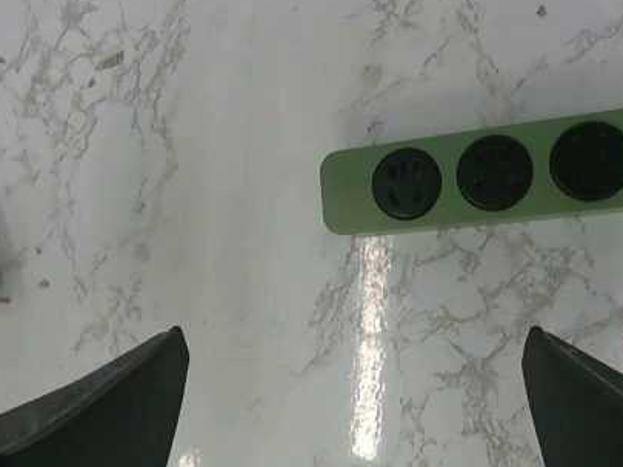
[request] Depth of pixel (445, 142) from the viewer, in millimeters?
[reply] It's about 300 mm away.
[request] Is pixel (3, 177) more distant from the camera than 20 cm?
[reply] yes
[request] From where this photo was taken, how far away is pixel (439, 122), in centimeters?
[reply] The depth is 33.1 cm.
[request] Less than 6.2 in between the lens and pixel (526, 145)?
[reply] no
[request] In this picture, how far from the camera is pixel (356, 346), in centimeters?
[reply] 34.8 cm.
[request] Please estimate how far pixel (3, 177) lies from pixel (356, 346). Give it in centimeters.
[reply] It's about 30.6 cm.
